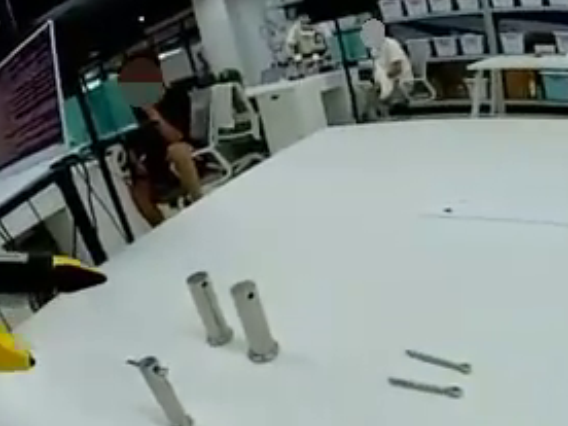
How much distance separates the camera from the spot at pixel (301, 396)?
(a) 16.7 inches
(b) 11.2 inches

(b)

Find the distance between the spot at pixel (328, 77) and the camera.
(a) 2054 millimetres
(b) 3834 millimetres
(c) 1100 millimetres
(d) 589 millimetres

(b)

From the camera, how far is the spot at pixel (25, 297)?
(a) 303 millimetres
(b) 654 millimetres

(a)

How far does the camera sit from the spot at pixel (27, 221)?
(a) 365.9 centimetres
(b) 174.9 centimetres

(b)

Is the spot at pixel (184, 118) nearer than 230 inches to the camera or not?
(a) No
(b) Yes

(b)

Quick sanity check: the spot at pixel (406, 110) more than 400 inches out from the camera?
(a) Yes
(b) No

(b)

